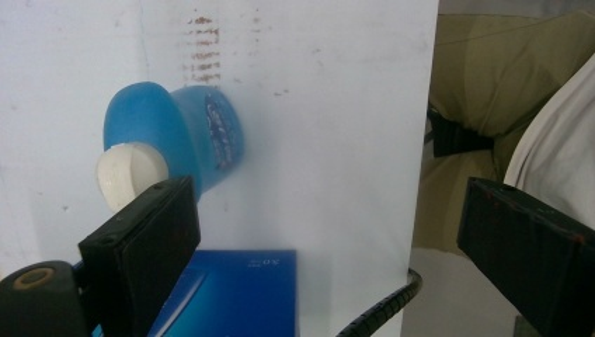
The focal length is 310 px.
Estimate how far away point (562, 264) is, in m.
0.06
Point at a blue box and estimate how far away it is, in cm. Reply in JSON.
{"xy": [235, 294], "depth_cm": 28.5}
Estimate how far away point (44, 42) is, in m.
0.32
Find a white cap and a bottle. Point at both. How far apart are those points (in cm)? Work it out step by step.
White cap: pixel (131, 164), depth ≈ 14.7 cm
Bottle: pixel (171, 131), depth ≈ 17.6 cm
Difference in the image plane ≈ 2.1 cm
Depth difference = 17.6 − 14.7 = 2.9 cm
Total distance = √(difference in the image plane² + depth difference²) = √(2.1² + 2.9²) = 3.6 cm
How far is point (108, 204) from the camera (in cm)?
14.8
